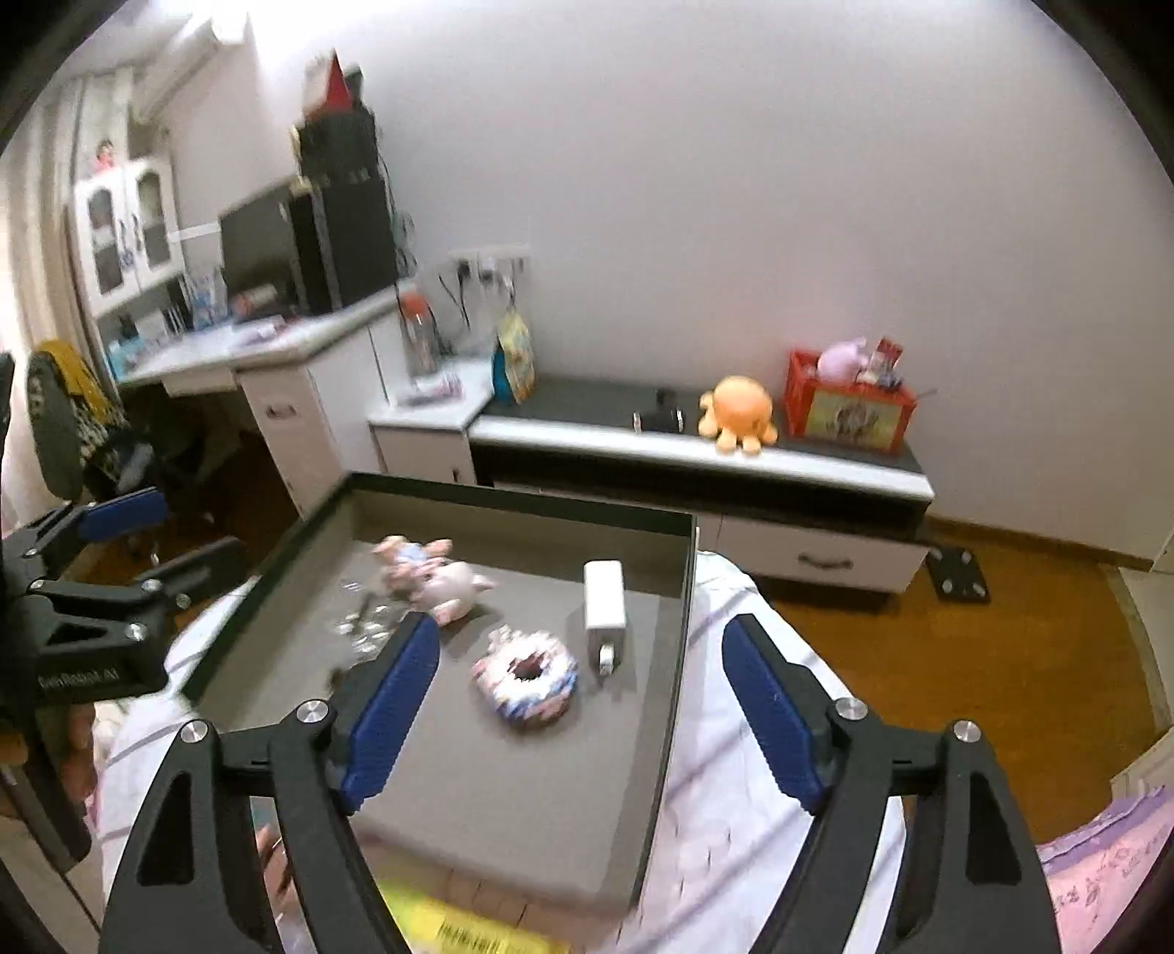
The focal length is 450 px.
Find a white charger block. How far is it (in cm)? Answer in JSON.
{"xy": [605, 617], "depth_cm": 24.6}
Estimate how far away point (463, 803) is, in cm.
19.7
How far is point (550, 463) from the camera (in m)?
1.09
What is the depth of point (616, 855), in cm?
17.4
